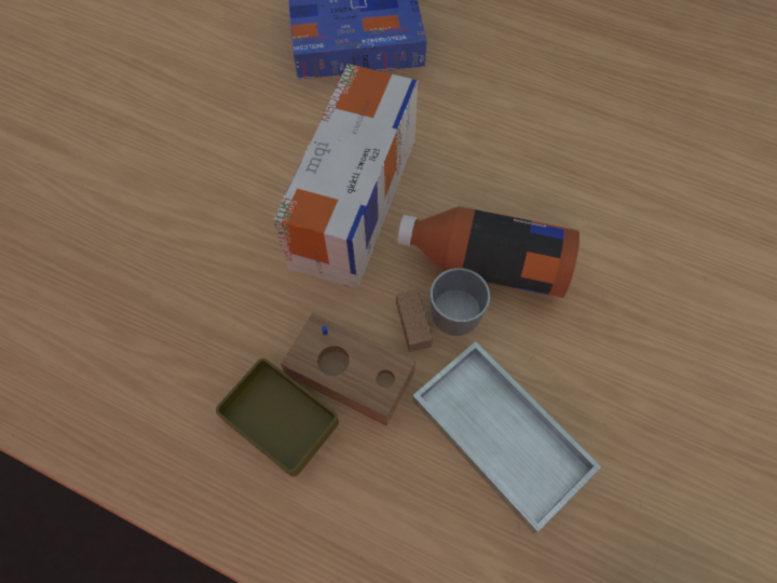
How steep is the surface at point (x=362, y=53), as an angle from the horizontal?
89°.
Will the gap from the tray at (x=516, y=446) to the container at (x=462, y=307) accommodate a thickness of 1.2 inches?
No.
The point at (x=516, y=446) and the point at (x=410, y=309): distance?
6.4 inches.
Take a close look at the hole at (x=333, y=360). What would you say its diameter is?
1.2 inches.
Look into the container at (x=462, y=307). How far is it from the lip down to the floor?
1.5 inches.
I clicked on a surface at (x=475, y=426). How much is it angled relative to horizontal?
0°.
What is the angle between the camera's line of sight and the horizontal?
64°.
